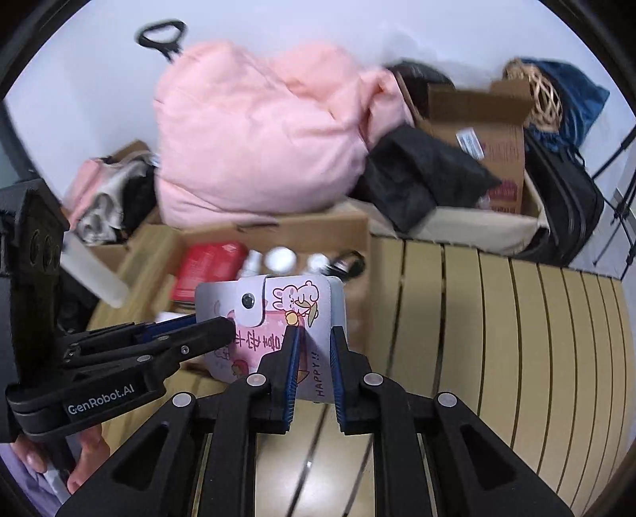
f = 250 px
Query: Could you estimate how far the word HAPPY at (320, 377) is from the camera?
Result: The depth is 12 cm.
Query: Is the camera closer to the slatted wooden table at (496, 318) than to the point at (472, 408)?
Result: no
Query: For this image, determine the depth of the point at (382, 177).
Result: Somewhere near 34 cm.
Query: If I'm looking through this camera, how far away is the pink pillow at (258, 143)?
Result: Somewhere near 29 cm.
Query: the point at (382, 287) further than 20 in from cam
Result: no
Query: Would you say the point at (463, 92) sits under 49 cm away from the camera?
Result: yes
